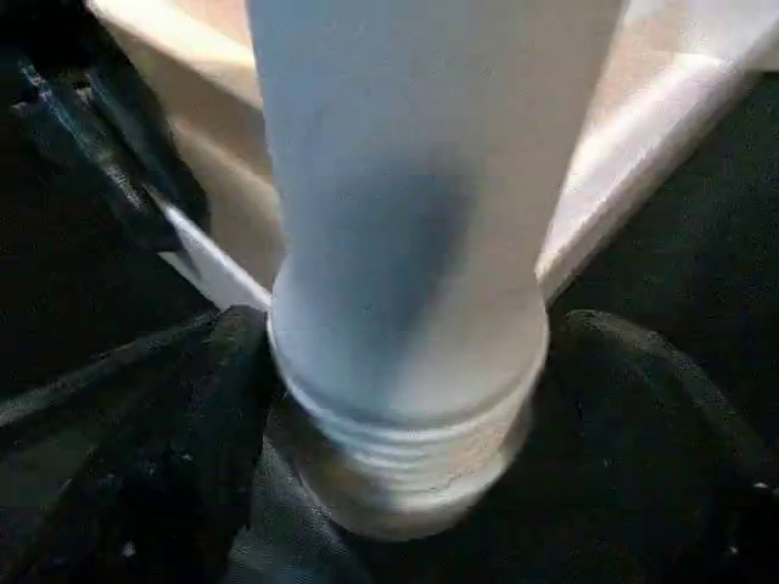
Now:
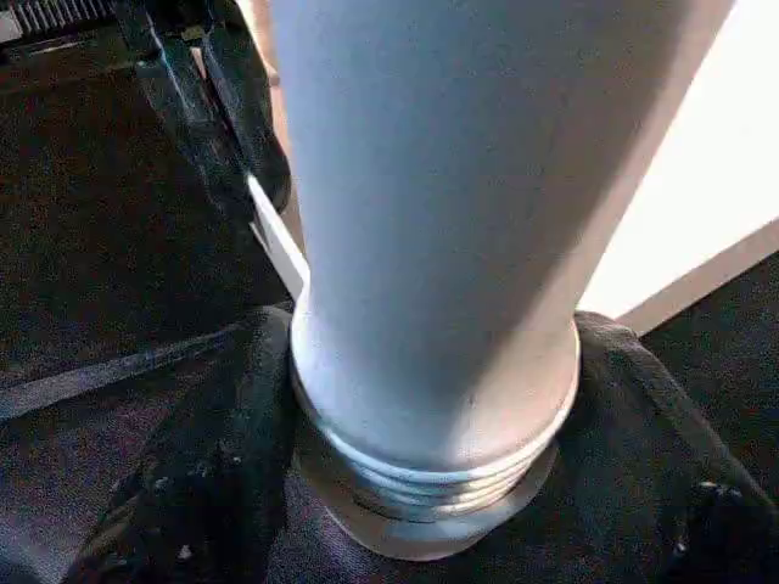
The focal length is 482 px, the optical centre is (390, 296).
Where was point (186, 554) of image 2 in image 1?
on the gripper
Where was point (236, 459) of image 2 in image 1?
on the gripper
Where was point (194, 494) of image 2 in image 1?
on the gripper
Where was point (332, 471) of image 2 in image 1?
on the gripper
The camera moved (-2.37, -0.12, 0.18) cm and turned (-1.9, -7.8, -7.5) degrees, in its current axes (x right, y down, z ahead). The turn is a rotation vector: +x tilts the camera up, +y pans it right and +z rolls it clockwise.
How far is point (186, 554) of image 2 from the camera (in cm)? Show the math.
Match in image 1: it moves with the camera, so can't triangulate
Estimated depth ~ 5.8 cm
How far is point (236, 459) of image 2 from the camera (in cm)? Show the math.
Match in image 1: it moves with the camera, so can't triangulate
Estimated depth ~ 6.6 cm
